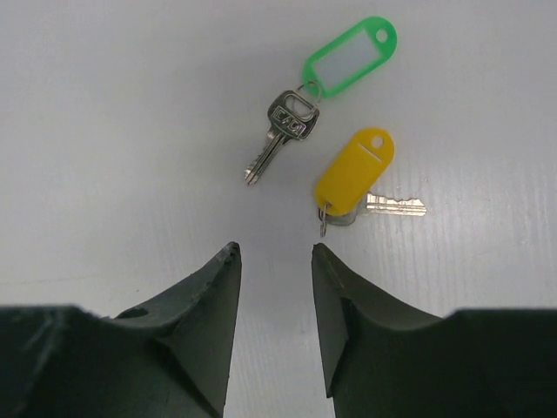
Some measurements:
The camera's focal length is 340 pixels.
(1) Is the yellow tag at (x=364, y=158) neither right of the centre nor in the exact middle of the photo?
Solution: no
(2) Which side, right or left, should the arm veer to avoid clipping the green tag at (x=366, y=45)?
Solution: left
